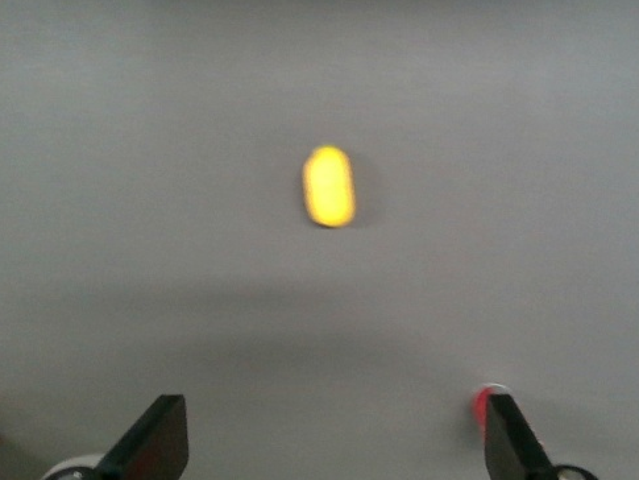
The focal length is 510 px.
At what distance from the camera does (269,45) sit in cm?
55.8

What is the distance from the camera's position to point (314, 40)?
553mm

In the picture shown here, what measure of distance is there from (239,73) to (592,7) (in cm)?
39.6

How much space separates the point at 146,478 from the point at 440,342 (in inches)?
20.60

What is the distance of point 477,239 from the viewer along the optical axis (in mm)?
581

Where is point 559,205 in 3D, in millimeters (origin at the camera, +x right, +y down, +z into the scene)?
(279, -41, 568)

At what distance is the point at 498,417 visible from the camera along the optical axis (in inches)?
4.65

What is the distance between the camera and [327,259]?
597 mm

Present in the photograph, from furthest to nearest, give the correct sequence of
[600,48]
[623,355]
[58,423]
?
[58,423]
[623,355]
[600,48]

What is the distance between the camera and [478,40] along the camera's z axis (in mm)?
541

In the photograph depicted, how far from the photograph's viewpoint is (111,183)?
59.8cm

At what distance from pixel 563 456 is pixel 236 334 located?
1.448 ft

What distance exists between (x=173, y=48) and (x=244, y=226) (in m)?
0.210

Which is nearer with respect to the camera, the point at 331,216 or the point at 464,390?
the point at 331,216

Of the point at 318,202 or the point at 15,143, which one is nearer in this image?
the point at 318,202

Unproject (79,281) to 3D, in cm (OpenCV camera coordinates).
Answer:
(-28.1, 4.9, 62.3)

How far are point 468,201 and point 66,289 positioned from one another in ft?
1.588

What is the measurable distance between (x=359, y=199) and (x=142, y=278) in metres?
0.271

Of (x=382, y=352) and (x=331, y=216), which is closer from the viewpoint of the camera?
(x=331, y=216)

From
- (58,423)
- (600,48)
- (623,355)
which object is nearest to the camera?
(600,48)

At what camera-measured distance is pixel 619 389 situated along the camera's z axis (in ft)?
1.984

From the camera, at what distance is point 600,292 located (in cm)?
58.4

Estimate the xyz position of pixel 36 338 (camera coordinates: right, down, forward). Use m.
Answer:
(-0.340, 0.118, 0.640)
